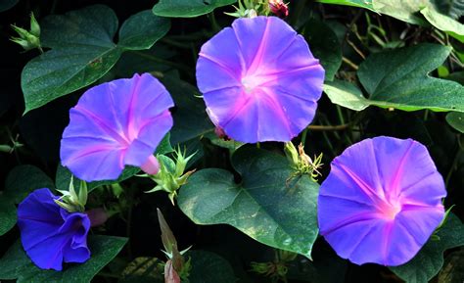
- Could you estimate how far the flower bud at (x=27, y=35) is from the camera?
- about 66.3cm
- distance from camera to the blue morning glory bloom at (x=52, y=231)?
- about 63.5cm
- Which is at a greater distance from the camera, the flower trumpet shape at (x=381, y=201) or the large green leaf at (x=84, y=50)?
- the large green leaf
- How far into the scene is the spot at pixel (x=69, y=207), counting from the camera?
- about 61.1cm
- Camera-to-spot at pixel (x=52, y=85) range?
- about 65.0cm
